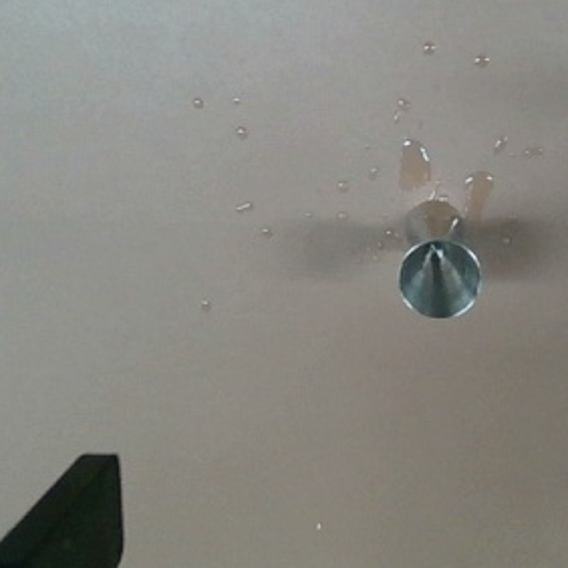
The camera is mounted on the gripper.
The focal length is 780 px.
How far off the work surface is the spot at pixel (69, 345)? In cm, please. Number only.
0.0
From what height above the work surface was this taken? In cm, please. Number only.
54.0
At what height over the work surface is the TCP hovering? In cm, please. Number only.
39.5
